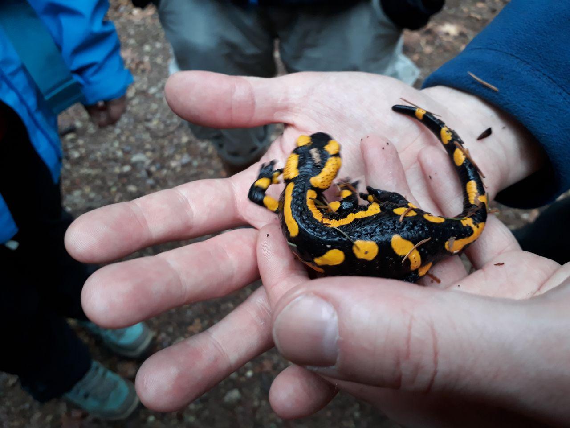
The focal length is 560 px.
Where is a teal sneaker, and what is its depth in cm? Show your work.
Position in the image: (103, 394)
Edges: (73, 385), (138, 405)
Size in the image = √((138 − 73)² + (405 − 385)²) = 68 px
Actual size ≈ 14.0 cm
Depth = focal length × actual size ÷ size in the image = 560 × 14.0 ÷ 68 = 115.3 cm
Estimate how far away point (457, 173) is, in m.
0.987
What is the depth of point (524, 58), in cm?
99.6
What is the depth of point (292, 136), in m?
1.073
